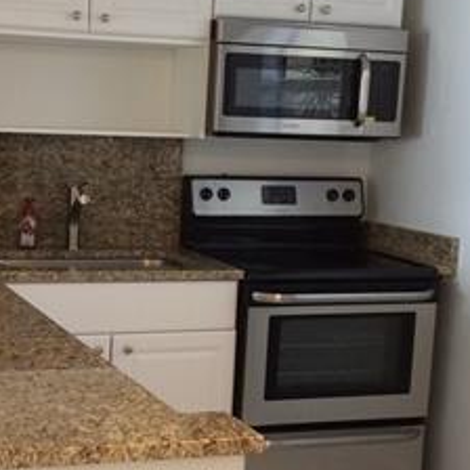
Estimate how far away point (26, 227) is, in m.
4.280
